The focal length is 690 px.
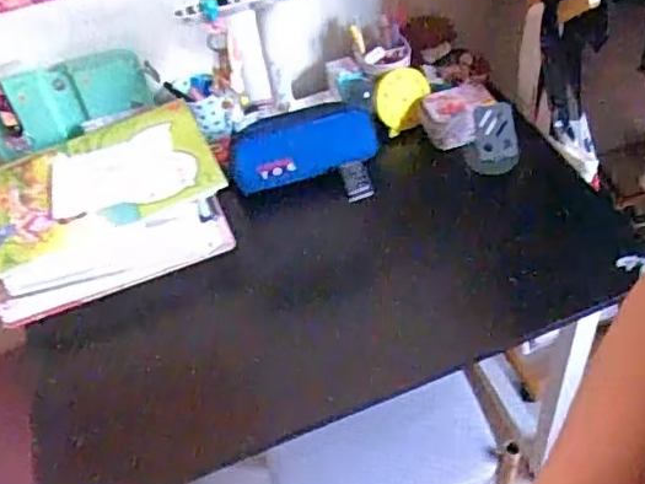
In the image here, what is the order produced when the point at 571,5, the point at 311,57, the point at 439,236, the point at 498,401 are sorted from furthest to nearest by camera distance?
the point at 498,401 → the point at 311,57 → the point at 439,236 → the point at 571,5

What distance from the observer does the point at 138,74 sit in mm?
1027

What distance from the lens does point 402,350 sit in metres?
1.139

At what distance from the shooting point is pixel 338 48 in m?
1.231

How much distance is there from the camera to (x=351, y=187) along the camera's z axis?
107.1 cm

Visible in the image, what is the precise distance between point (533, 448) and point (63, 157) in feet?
3.748

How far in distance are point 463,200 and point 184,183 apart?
424mm

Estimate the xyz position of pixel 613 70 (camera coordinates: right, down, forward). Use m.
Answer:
(0.486, -0.286, 1.108)

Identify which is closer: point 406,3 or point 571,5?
point 571,5

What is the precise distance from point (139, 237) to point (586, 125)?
0.745m

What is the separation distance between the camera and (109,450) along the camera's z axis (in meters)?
1.191

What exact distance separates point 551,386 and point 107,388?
0.942 metres

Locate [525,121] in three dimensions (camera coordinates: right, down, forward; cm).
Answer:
(32.7, -19.5, 108.7)

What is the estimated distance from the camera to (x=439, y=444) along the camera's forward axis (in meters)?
1.093

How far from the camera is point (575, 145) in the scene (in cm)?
108.0

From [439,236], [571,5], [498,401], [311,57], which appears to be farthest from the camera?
[498,401]

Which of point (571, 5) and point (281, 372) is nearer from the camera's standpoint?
point (571, 5)

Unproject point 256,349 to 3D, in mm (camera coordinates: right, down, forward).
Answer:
(-101, 165, 1092)

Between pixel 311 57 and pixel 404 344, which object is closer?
pixel 404 344

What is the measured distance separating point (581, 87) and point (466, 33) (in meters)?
0.251

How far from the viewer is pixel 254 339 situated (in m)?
1.085

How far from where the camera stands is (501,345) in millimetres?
1118

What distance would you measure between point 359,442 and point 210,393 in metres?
0.255
